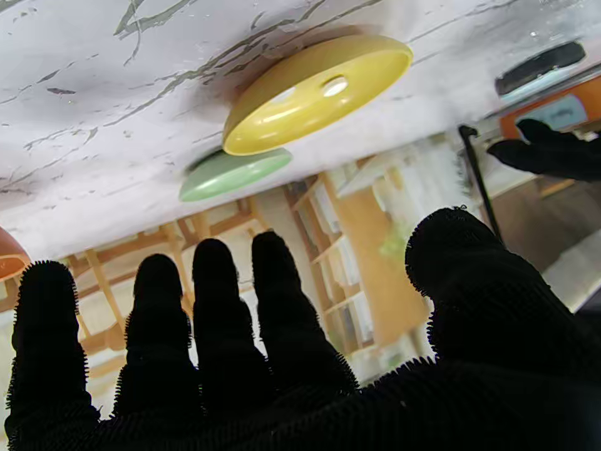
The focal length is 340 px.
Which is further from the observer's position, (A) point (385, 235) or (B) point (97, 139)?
(A) point (385, 235)

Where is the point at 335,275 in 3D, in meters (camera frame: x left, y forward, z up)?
(-0.069, 0.735, -0.106)

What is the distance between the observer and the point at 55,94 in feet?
0.338

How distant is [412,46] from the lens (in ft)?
0.652

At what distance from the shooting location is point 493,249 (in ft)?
0.260

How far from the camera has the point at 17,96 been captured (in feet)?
0.313

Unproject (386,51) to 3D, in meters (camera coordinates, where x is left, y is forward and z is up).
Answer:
(-0.033, 0.141, 0.069)

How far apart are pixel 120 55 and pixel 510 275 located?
0.387 ft

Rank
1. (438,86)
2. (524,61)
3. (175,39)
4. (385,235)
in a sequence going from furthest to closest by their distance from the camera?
(385,235) → (524,61) → (438,86) → (175,39)

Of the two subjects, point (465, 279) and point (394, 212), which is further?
point (394, 212)

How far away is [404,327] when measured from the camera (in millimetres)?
837

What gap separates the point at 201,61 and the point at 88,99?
4.3cm

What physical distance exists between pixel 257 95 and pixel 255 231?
0.501 meters

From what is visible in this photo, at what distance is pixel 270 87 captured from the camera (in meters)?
0.138

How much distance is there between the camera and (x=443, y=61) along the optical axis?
0.829ft

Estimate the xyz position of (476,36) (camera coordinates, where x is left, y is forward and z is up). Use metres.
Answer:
(-0.108, 0.229, 0.118)

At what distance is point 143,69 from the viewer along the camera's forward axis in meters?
0.112

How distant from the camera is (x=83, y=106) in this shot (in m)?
0.116

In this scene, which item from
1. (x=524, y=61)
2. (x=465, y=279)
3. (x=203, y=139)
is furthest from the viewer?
(x=524, y=61)

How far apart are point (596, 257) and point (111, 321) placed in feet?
8.120

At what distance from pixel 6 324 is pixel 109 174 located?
43.2cm

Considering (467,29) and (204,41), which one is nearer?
(204,41)
